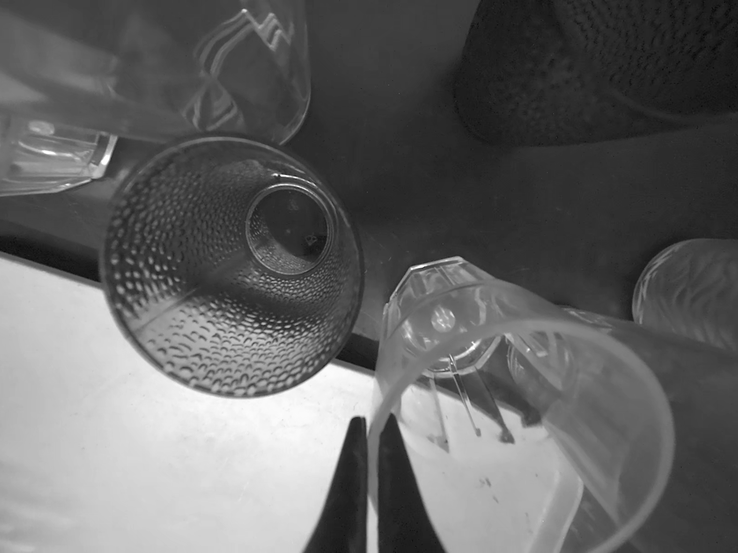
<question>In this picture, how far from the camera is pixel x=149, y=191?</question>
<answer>83 mm</answer>
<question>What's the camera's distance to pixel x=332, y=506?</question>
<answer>65 mm</answer>
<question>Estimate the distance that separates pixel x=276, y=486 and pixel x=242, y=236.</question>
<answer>141 mm</answer>
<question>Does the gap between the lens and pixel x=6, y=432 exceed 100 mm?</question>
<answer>yes</answer>
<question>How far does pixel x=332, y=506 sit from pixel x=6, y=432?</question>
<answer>227 mm</answer>
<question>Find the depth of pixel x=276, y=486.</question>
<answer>189 mm</answer>
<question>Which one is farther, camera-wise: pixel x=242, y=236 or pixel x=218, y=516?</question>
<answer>pixel x=218, y=516</answer>
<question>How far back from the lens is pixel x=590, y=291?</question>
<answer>177 mm</answer>
